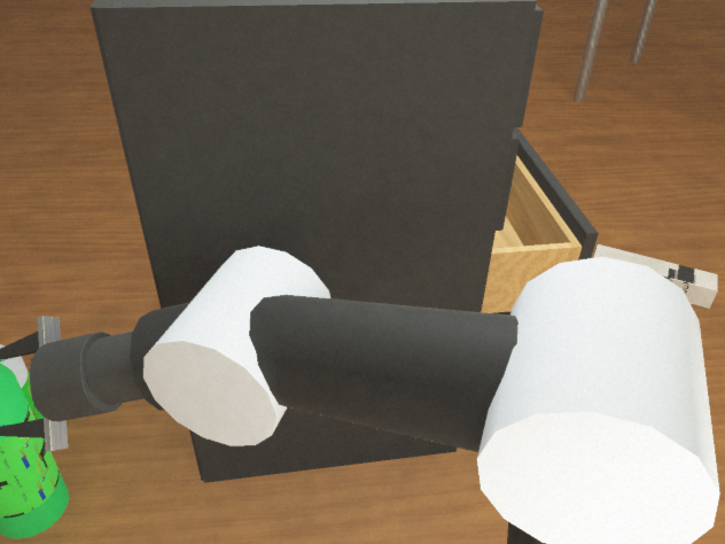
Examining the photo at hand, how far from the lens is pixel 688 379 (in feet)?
0.90

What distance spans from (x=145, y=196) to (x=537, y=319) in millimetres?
329

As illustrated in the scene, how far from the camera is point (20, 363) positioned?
70.0 centimetres

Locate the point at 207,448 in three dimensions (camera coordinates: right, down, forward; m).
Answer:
(-0.169, 0.192, 0.701)

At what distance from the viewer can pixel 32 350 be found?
0.52 metres

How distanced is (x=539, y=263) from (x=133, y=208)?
2.719 ft

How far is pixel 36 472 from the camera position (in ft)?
2.13

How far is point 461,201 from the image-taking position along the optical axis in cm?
55.0

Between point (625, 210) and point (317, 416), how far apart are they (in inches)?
31.82

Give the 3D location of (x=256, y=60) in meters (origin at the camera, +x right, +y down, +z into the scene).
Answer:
(-0.074, -0.148, 0.450)

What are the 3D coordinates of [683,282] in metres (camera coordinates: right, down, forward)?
(0.501, 0.017, 0.988)

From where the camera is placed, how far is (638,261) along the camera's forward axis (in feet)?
3.37

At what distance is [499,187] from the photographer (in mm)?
547

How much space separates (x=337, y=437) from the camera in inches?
28.55

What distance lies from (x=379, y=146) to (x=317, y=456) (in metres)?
0.40

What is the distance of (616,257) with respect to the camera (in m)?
1.03
